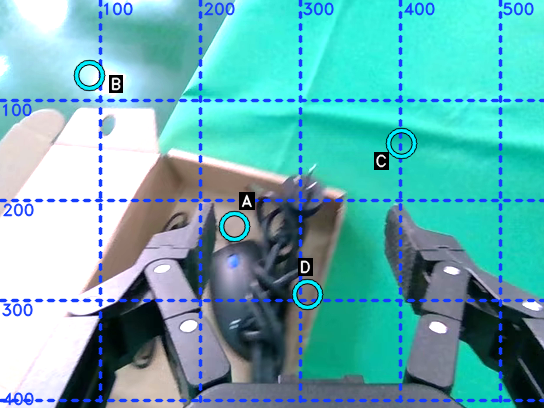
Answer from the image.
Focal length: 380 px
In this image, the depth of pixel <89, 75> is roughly 49.7 centimeters.
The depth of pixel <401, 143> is 38.5 centimeters.
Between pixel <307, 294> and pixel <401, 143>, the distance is 18.4 centimeters.
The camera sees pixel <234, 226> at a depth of 36.0 centimeters.
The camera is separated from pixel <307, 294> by 31.8 centimeters.
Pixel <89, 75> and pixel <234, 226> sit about 30.9 centimeters from each other.
